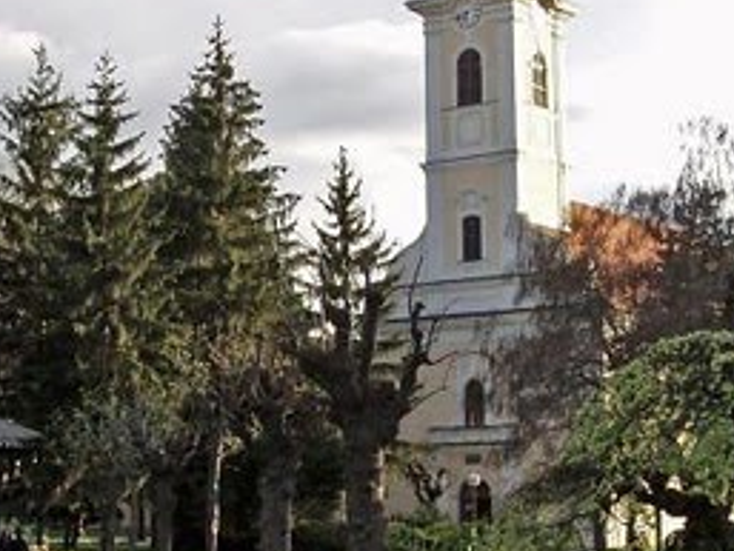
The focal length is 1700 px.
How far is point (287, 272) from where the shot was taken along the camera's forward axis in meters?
66.3

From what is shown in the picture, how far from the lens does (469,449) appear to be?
6488cm

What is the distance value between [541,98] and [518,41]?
9.36ft

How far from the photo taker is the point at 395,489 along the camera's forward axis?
69.9 metres

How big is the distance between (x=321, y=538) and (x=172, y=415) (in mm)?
10673

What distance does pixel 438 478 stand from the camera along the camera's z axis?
207 ft

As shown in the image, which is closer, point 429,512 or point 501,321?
point 429,512

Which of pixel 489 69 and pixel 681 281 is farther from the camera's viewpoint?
pixel 489 69

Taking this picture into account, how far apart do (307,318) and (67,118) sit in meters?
25.9

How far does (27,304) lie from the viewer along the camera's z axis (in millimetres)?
59546

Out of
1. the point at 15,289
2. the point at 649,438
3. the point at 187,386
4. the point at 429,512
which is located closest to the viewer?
the point at 649,438

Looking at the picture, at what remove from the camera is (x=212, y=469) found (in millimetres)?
33664

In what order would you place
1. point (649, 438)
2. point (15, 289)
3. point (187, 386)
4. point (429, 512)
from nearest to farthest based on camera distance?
1. point (649, 438)
2. point (187, 386)
3. point (429, 512)
4. point (15, 289)

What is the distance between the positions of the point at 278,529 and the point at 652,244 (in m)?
21.7

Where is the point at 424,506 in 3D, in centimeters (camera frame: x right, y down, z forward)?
(180, 729, 5368)

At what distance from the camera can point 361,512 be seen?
2133cm

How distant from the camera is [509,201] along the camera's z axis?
67.5 m

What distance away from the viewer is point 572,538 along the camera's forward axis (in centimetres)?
2210

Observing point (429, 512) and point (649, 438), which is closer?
point (649, 438)

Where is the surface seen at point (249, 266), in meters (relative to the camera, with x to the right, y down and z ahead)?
(-4.37, -0.32, 63.42)

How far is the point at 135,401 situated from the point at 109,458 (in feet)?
13.9

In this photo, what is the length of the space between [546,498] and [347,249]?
44103mm

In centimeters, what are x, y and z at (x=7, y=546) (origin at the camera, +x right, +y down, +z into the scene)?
(-778, 587, 3618)
